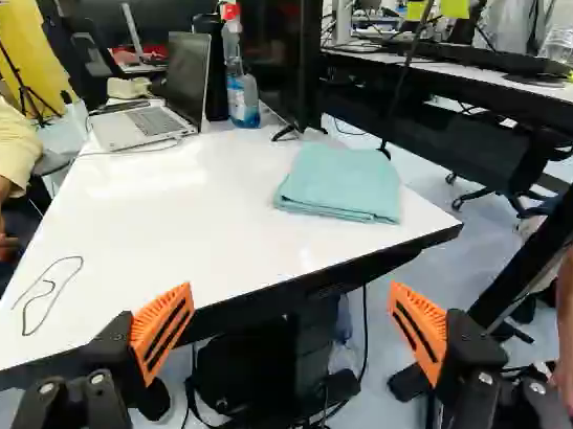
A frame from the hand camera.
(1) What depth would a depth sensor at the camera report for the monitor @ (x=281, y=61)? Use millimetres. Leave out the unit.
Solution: 595
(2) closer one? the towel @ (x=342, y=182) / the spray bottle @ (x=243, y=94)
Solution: towel
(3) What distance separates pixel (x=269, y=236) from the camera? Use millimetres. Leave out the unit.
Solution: 336
